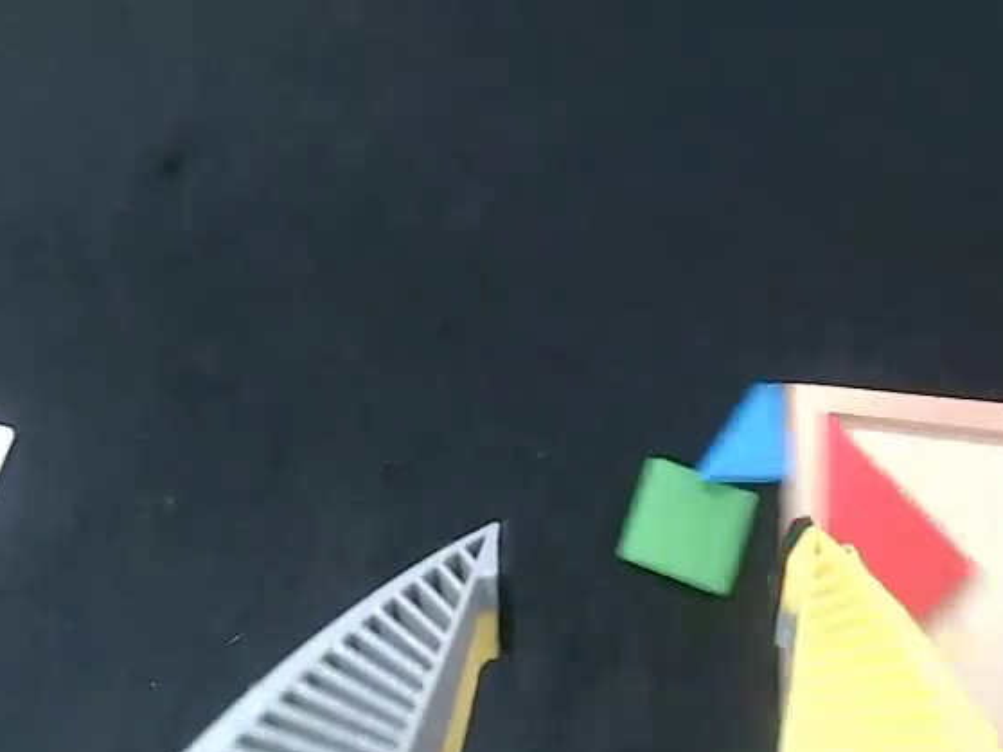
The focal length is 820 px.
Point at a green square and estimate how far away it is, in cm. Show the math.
Position in the image: (687, 522)
Endpoints: (631, 507), (744, 545)
Span in pixels = √((744 - 631)² + (545 - 507)²) = 119 px
Real span ≈ 3.7 cm
Depth = focal length · real span / span in pixels = 820 · 3.7 / 119 = 25.5 cm
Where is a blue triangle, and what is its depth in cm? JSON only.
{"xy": [748, 450], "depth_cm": 27.0}
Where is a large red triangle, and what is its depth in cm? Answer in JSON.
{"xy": [872, 517], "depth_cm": 26.1}
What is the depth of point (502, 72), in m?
0.318
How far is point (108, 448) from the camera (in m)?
0.277
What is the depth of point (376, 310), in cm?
29.1
